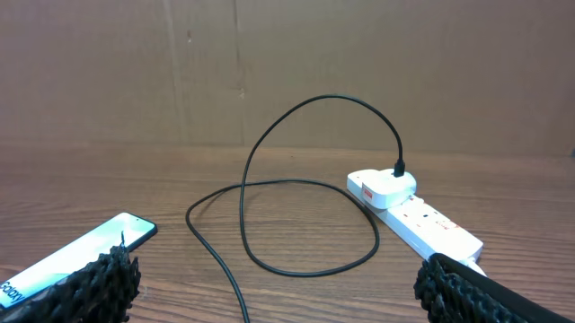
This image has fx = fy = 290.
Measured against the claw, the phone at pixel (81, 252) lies left.
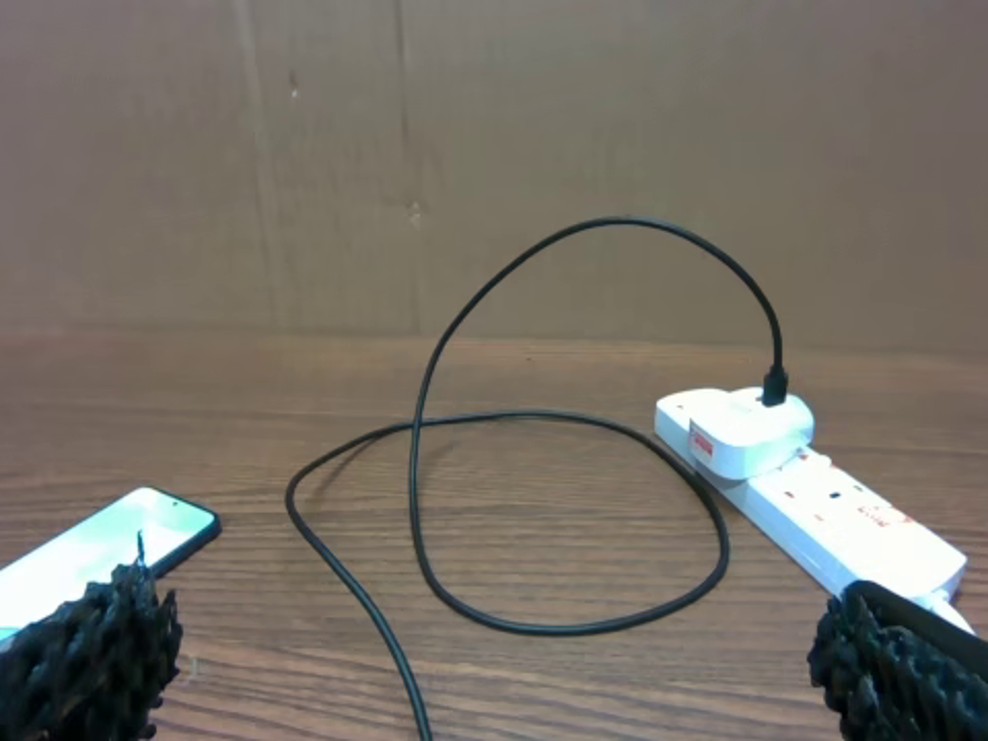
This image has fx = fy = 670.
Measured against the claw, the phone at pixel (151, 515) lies left.
